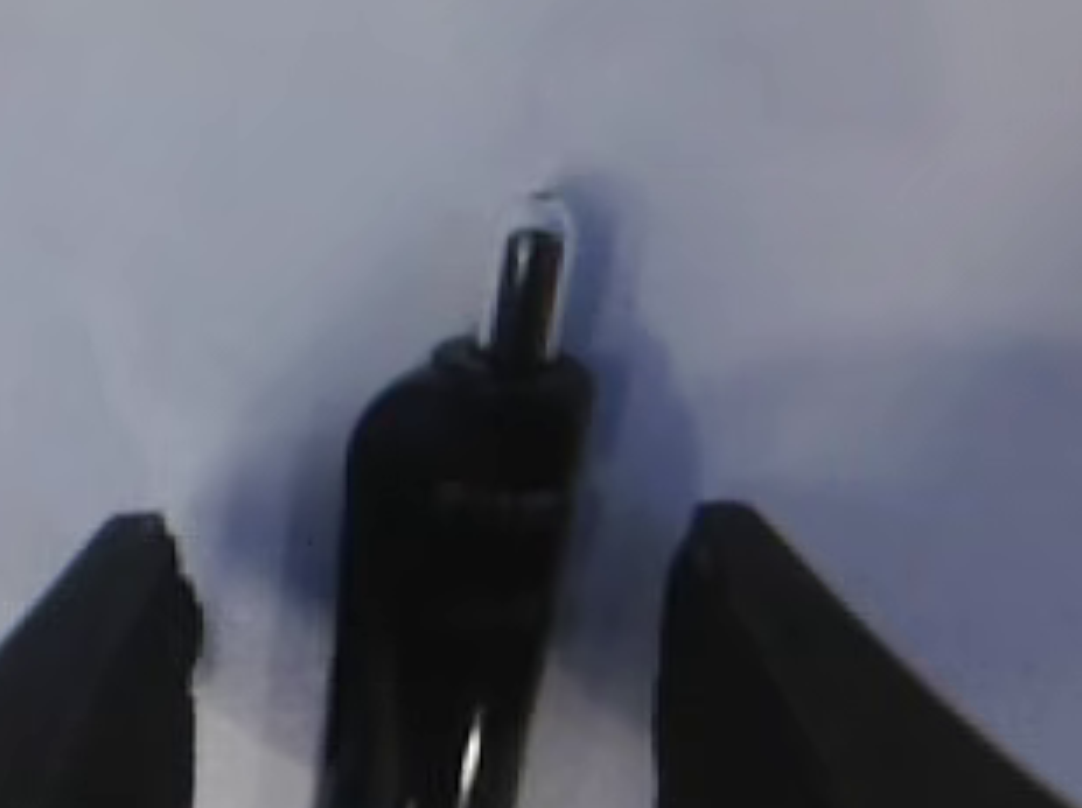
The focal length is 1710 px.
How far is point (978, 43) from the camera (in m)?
0.113
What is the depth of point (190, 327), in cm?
12.4
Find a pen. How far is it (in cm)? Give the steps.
Pixel: (456, 736)
Endpoints: (334, 638), (541, 672)
Span in pixels = sqrt((541 - 334)^2 + (672 - 638)^2) = 210 px
Actual span ≈ 1.4 cm
Distance from the camera = focal length * actual span / span in pixels = 1710 * 1.4 / 210 = 11.4 cm
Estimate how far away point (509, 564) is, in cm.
11.4
